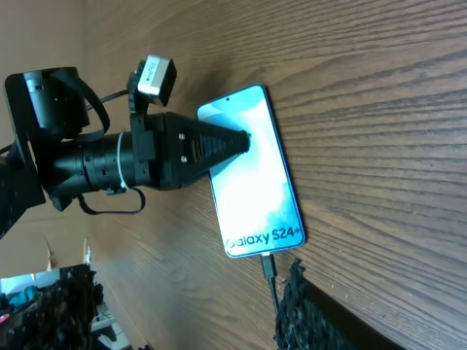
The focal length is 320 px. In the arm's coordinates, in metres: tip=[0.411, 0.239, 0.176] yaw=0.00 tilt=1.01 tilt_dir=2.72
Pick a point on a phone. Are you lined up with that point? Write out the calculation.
Phone: at (262, 227)
Spot straight below the gripper: (432, 217)
Error right in the image ~ -0.131 m
Error up in the image ~ -0.031 m
Image right, in the arm's axes = (cos(yaw), sin(yaw)) = (cos(0.00), sin(0.00)) = (1.000, 0.000)
Image up, in the arm's axes = (-sin(yaw), cos(yaw)) = (0.000, 1.000)
Move = error right * image right + error up * image up = -0.131 * (1.000, 0.000) + (-0.031) * (0.000, 1.000) = (-0.131, -0.031) m
Target = tip + move = (0.411, 0.239) + (-0.131, -0.031) = (0.280, 0.208) m
Distance to move = sqrt((-0.131)**2 + (-0.031)**2) = 0.135 m
Lined up (within 0.02 m)? 0.135 >= 0.02, so no
